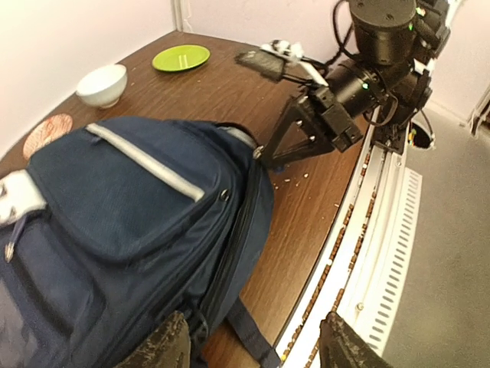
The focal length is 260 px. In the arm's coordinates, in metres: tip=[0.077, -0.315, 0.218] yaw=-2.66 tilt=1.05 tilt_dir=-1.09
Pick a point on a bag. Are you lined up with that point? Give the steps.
Bag: pixel (135, 220)
Spot straight below the gripper: (252, 344)
Error right in the image ≈ -0.099 m
Error up in the image ≈ 0.085 m
Image right, in the arm's axes = (cos(yaw), sin(yaw)) = (cos(-2.66), sin(-2.66)) = (-0.886, -0.463)
Image up, in the arm's axes = (-sin(yaw), cos(yaw)) = (0.463, -0.886)
Move = error right * image right + error up * image up = -0.099 * (-0.886, -0.463) + 0.085 * (0.463, -0.886) = (0.127, -0.029) m
New position = tip + move = (0.077, -0.315) + (0.127, -0.029) = (0.204, -0.344) m
Distance to move = sqrt(0.127^2 + (-0.029)^2) = 0.130 m
Lined up (within 0.02 m)? 0.130 >= 0.02, so no
